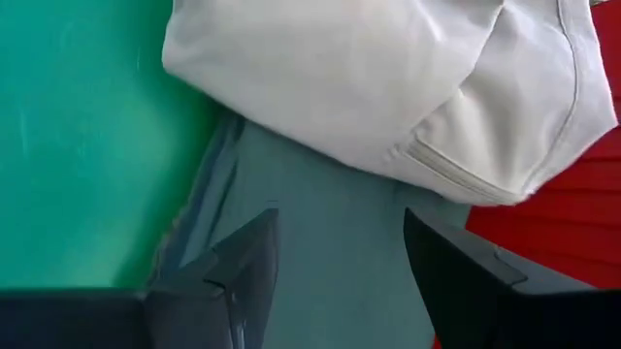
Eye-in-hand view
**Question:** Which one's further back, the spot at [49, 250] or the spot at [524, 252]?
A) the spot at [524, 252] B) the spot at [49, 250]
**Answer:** A

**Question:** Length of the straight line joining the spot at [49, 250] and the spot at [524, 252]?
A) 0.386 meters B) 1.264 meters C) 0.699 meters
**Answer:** A

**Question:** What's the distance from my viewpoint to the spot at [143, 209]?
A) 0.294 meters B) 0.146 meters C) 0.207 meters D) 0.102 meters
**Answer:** C

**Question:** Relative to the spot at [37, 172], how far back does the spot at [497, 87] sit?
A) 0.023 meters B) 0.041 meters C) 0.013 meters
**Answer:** B

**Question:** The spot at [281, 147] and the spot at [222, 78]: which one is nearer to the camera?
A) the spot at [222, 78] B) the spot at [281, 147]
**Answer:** A

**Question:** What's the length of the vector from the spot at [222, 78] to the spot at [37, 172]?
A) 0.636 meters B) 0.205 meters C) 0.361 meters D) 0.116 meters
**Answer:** D

